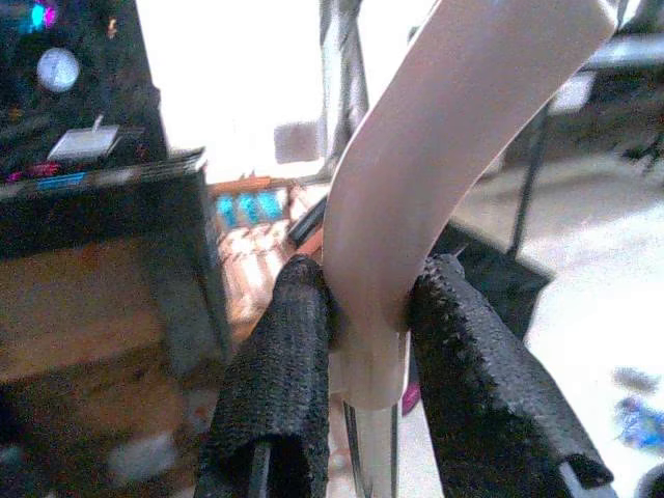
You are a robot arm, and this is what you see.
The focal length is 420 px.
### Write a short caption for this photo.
Wrist-camera view in a cluttered room

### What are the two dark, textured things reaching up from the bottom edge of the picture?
The gripper's fingers

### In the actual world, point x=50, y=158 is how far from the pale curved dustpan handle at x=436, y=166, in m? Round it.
Approximately 0.40 m.

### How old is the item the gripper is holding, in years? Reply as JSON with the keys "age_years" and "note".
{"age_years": null, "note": "The photo can't show how old the item is."}

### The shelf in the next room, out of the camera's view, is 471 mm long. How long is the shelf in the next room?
471 mm

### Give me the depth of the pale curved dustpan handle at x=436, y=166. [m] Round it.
About 0.07 m.

